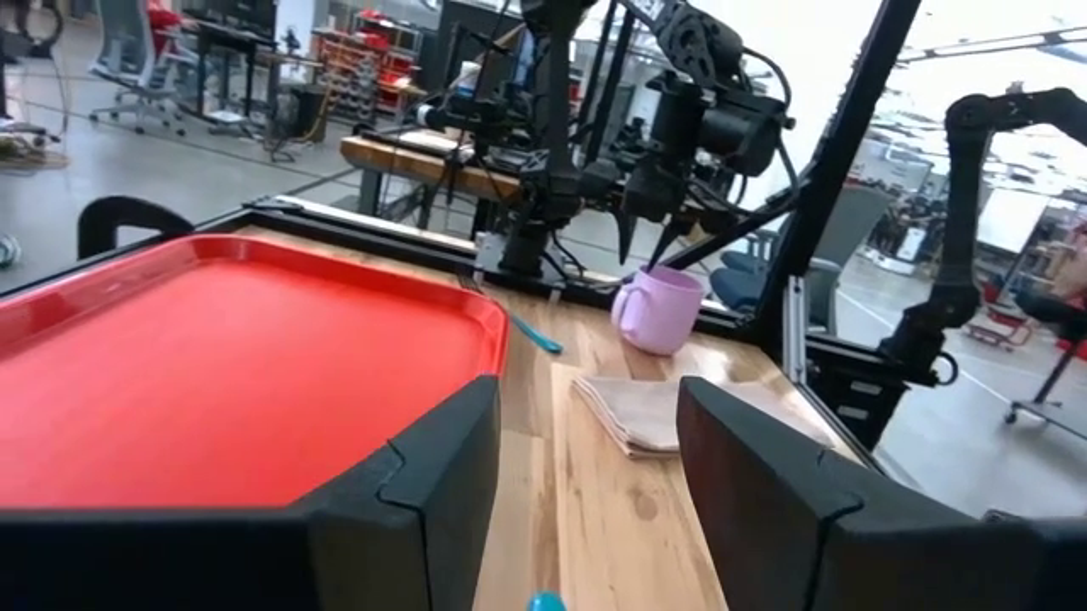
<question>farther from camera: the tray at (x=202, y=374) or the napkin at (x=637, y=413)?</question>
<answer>napkin</answer>
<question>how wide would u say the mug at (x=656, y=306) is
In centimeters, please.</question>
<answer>9.8</answer>
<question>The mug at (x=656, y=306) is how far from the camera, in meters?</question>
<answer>0.645</answer>
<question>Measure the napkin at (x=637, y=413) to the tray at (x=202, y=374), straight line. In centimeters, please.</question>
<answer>35.1</answer>
